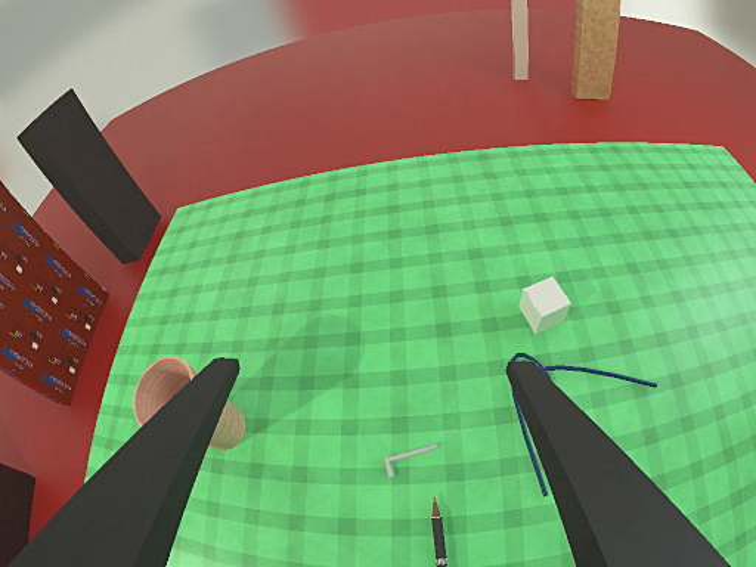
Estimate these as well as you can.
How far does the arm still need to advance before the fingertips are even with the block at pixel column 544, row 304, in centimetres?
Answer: 20.6 centimetres
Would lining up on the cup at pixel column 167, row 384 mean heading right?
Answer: No
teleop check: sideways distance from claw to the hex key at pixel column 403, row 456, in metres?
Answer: Right: 0.026 metres
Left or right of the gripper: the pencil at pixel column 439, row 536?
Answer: Right
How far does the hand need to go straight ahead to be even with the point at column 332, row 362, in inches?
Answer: 9.0 inches
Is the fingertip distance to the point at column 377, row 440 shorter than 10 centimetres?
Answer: No
